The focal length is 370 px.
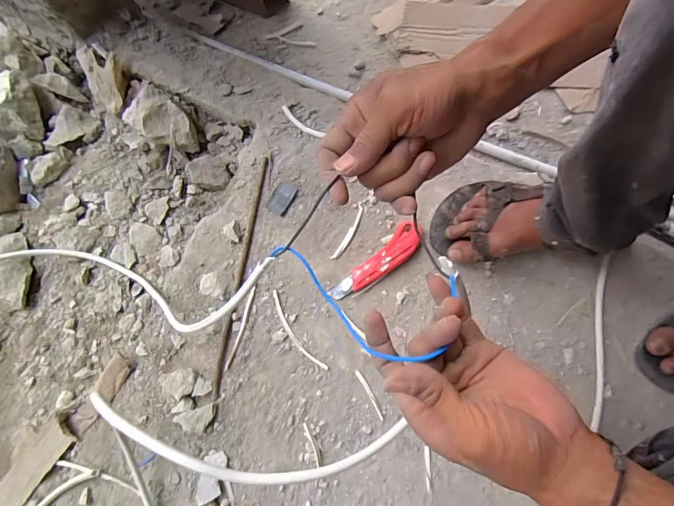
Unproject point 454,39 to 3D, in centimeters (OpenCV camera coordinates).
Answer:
(21.3, -38.8, 67.6)

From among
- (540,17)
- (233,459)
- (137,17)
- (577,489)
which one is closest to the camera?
(577,489)

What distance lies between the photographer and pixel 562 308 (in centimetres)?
53.8

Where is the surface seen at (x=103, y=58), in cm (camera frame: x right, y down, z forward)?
(-38.9, -32.4, 61.8)

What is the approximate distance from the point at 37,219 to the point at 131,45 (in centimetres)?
32.7

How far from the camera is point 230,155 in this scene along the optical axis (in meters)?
0.63

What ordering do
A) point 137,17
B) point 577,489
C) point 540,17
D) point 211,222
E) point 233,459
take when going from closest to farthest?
point 577,489
point 540,17
point 233,459
point 211,222
point 137,17

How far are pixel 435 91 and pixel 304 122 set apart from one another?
0.38 m

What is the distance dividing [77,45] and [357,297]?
62.2 cm

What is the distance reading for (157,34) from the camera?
0.64 metres

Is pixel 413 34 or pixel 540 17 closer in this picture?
pixel 540 17

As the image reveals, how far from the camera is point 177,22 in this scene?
2.369 ft

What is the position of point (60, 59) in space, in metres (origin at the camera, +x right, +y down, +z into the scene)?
(-0.464, -0.325, 0.624)

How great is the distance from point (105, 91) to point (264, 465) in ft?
2.04

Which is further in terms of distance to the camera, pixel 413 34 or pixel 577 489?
pixel 413 34

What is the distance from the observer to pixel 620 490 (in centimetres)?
21.7

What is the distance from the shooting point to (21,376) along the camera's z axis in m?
0.53

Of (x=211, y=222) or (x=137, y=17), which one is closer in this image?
(x=211, y=222)

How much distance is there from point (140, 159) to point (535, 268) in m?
0.65

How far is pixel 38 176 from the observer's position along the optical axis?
1.983 feet

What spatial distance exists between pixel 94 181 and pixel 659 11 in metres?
0.70

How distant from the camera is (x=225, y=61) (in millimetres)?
634

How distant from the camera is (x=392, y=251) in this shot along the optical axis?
541mm
